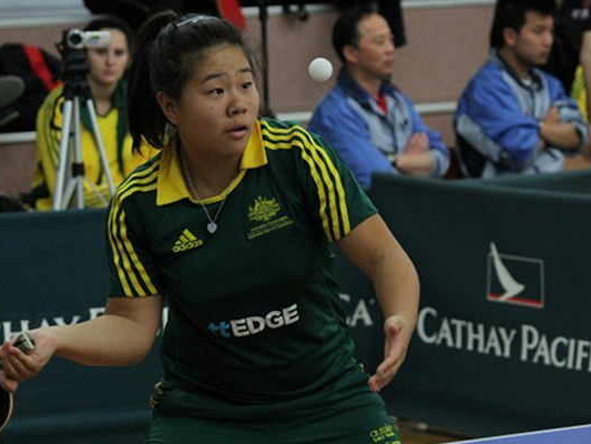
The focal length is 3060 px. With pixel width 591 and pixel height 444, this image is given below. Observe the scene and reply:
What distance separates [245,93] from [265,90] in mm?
7750

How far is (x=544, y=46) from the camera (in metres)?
15.2

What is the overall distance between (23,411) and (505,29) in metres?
4.52

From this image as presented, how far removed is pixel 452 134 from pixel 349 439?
440 inches

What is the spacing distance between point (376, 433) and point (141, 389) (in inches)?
211

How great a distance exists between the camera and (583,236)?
37.3 feet

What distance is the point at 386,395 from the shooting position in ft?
41.4

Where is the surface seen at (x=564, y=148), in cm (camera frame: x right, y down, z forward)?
(135, -37, 1538)

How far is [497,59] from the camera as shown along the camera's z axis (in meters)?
15.3

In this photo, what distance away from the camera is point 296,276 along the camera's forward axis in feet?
21.7

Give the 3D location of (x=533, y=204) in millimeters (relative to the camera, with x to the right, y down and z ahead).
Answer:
(904, -65, 11620)

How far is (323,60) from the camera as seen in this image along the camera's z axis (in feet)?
22.6

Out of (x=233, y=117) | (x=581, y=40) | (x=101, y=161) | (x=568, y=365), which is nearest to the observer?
(x=233, y=117)

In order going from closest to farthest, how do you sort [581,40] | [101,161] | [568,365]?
[568,365] → [101,161] → [581,40]

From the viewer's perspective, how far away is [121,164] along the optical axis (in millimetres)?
14349

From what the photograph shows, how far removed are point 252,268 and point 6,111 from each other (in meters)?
8.69

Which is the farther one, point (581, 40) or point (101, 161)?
point (581, 40)

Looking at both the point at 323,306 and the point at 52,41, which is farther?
the point at 52,41

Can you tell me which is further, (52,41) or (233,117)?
(52,41)

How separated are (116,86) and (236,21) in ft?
2.44

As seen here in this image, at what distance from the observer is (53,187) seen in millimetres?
14091

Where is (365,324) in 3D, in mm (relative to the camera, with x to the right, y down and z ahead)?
(285, 418, 12493)

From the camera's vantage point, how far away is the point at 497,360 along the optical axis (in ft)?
38.9
